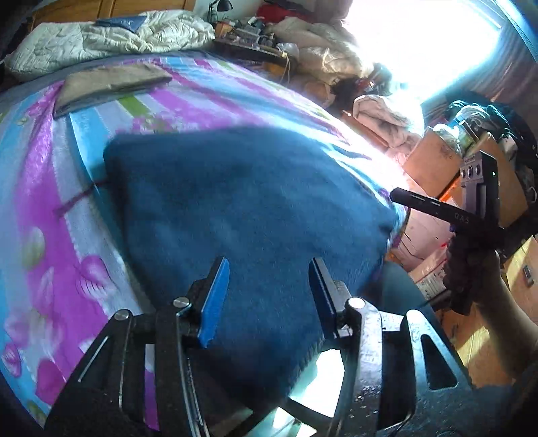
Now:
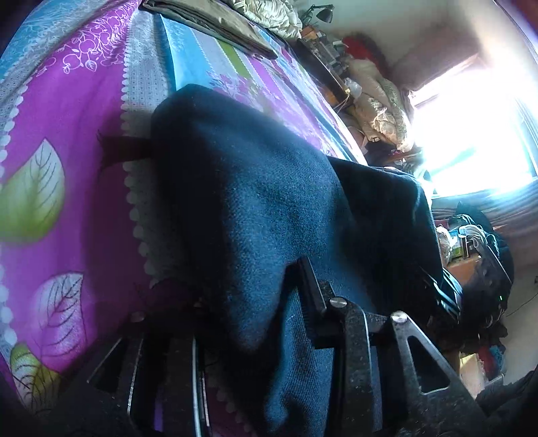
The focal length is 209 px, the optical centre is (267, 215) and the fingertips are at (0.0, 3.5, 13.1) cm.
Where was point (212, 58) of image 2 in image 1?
[111, 122]
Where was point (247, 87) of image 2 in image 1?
[141, 122]
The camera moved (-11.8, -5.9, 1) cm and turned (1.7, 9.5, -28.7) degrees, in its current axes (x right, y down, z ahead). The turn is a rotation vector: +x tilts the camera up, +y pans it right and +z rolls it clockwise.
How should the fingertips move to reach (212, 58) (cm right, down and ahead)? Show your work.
In image 1: (111, 122)
Lens distortion: too large to triangulate
Depth by eye: about 20.2 cm
Right of the camera: about -6.9 cm
Down from the camera: about -19.8 cm
Offset = (right, down, depth) - fingertips = (-6.9, -19.8, 20.2) - (0.0, 3.5, 13.1) = (-6.9, -23.3, 7.1) cm
If I closed now, would that point be between the fingertips? no
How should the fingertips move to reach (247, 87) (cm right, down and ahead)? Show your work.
In image 1: (141, 122)
Lens distortion: too large to triangulate
Depth by eye: about 23.4 cm
Right of the camera: about -2.6 cm
Down from the camera: about -16.6 cm
Offset = (right, down, depth) - fingertips = (-2.6, -16.6, 23.4) - (0.0, 3.5, 13.1) = (-2.6, -20.1, 10.3) cm
If I closed now, would that point be between the fingertips? no
